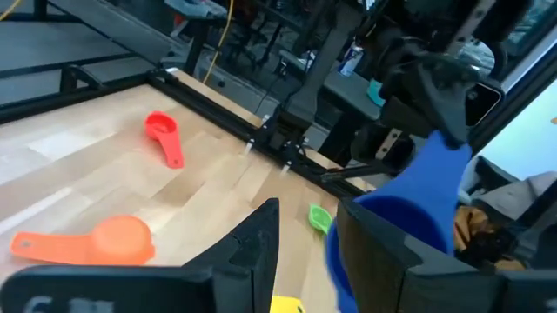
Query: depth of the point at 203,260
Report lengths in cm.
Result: 6.1
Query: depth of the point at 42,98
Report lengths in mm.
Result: 476
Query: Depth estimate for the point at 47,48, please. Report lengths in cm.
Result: 225.2
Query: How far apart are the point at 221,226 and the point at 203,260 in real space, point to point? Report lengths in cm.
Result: 43.1
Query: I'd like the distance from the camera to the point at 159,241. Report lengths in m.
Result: 0.399
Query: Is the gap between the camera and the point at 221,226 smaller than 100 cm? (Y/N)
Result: Y
